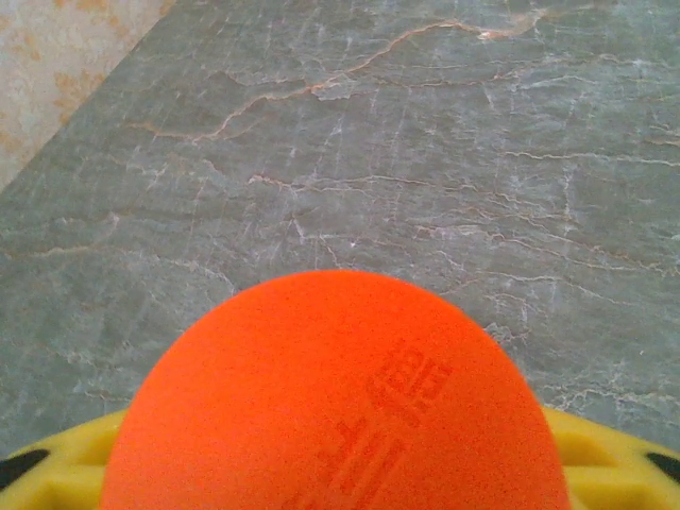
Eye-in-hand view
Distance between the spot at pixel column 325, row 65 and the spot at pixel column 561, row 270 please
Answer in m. 0.177 m
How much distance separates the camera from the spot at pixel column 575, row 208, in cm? 16.3 cm
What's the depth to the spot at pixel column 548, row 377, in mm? 140 mm
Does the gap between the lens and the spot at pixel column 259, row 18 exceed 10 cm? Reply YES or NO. YES
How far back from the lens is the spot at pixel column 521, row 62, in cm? 20.4 cm
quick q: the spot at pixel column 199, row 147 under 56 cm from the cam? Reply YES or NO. YES
